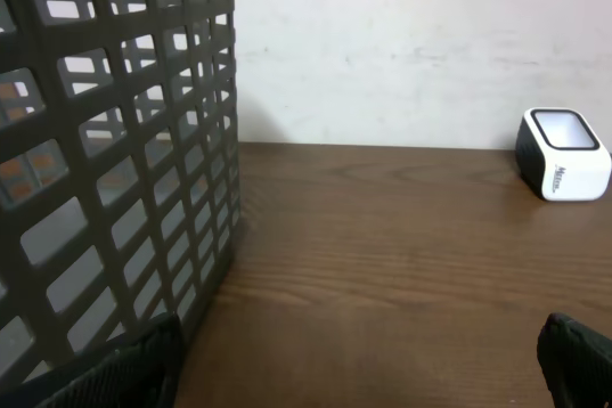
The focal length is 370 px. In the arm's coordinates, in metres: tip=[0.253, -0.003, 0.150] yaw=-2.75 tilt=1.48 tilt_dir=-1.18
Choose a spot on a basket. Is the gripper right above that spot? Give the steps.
Basket: pixel (106, 193)
Where the gripper would land: below the image
Gap right in the image ≈ -0.105 m
Gap up in the image ≈ 0.070 m
Image right, in the arm's axes = (cos(yaw), sin(yaw)) = (cos(-2.75), sin(-2.75)) = (-0.924, -0.382)
Image up, in the arm's axes = (-sin(yaw), cos(yaw)) = (0.382, -0.924)
Move = gap right * image right + gap up * image up = -0.105 * (-0.924, -0.382) + 0.070 * (0.382, -0.924) = (0.124, -0.025) m
Goal = tip + move = (0.253, -0.003) + (0.124, -0.025) = (0.377, -0.028) m
Length of the move = sqrt(0.124^2 + (-0.025)^2) = 0.126 m
Lined up (within 0.02 m)? 0.126 >= 0.02, so no
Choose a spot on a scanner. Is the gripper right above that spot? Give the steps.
Scanner: pixel (564, 156)
Where the gripper would land: below the image
Gap right in the image ≈ 0.256 m
Gap up in the image ≈ 0.354 m
Image right, in the arm's axes = (cos(yaw), sin(yaw)) = (cos(-2.75), sin(-2.75)) = (-0.924, -0.382)
Image up, in the arm's axes = (-sin(yaw), cos(yaw)) = (0.382, -0.924)
Move = gap right * image right + gap up * image up = 0.256 * (-0.924, -0.382) + 0.354 * (0.382, -0.924) = (-0.101, -0.425) m
Goal = tip + move = (0.253, -0.003) + (-0.101, -0.425) = (0.152, -0.428) m
Length of the move = sqrt((-0.101)^2 + (-0.425)^2) = 0.437 m
Lined up (within 0.02 m)? 0.437 >= 0.02, so no
